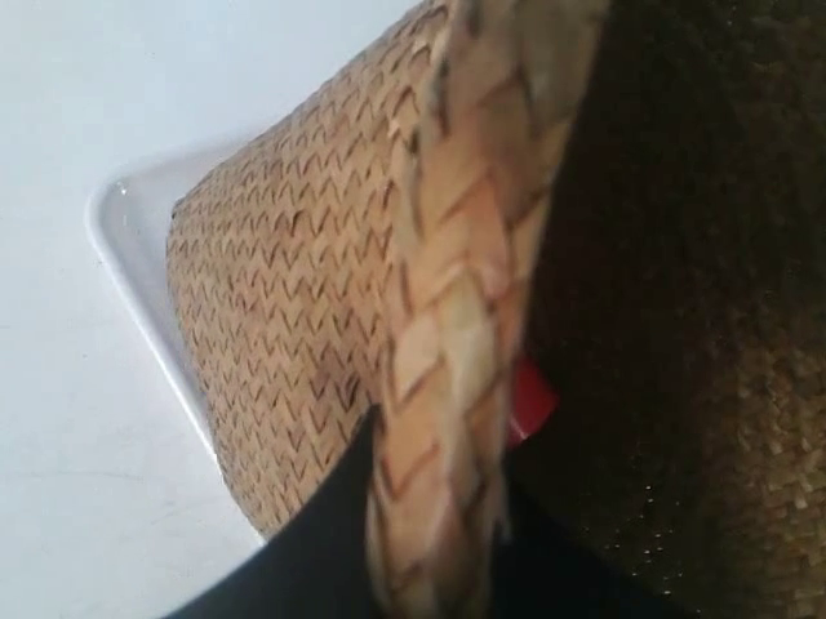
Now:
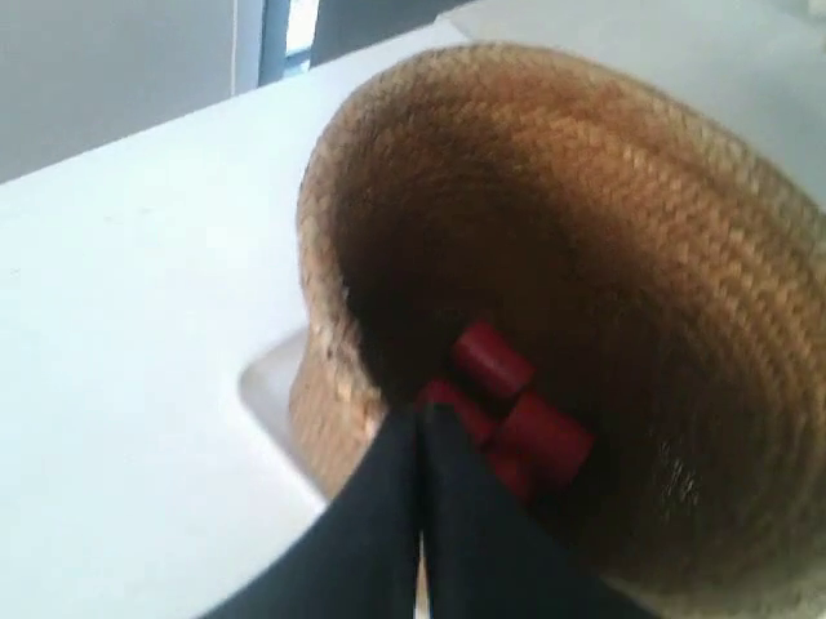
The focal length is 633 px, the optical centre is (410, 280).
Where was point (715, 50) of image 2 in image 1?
out of view
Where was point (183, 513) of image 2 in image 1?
out of view
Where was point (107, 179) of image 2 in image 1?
out of view
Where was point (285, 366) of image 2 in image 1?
[172, 192]
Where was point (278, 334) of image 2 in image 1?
[168, 147]
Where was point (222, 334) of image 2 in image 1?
[87, 126]
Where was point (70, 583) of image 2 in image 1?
out of view
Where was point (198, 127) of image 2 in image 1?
out of view
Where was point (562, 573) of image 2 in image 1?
on the gripper
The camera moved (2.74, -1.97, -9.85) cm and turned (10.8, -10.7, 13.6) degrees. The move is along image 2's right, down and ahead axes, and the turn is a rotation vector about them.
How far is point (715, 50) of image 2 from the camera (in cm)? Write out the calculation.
Same point in image 1: out of view, so can't triangulate
Estimated depth ≈ 68.8 cm
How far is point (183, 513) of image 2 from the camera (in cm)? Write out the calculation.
Same point in image 1: out of view, so can't triangulate
Estimated depth ≈ 39.1 cm
